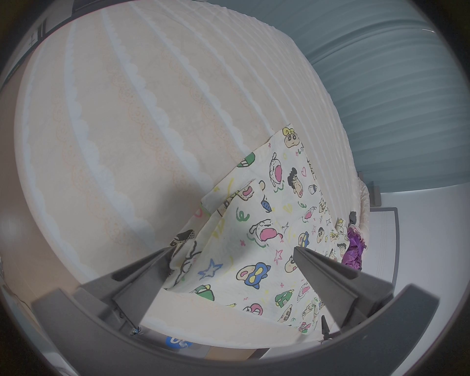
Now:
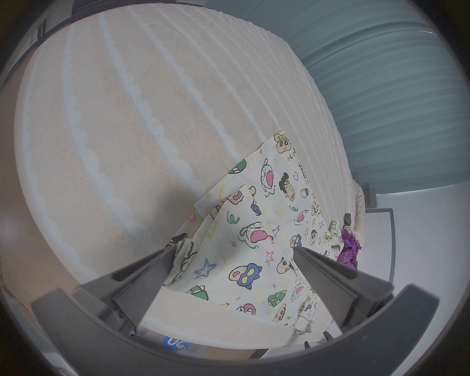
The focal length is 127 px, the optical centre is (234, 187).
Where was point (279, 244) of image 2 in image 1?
[288, 242]
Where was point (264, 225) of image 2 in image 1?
[273, 222]
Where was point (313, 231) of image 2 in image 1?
[321, 229]
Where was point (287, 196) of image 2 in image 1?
[296, 192]
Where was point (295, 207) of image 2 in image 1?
[304, 203]
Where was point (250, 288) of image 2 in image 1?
[257, 287]
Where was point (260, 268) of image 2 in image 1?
[268, 267]
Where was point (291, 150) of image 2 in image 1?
[300, 145]
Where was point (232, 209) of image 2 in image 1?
[242, 206]
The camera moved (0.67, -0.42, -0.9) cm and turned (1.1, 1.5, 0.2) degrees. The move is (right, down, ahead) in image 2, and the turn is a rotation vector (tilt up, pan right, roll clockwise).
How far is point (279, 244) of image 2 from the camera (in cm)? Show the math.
Match in image 1: (288, 242)
Lens distortion: too large to triangulate
Depth ≈ 21.0 cm
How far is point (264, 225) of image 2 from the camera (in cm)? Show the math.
Match in image 1: (273, 222)
Lens distortion: small
Without the rotation = (273, 222) rotated by (-1.1, -1.5, -0.2) degrees = (270, 224)
Shift in x = 270 − 264 = 6 px, too small to triangulate
Depth ≈ 18.8 cm
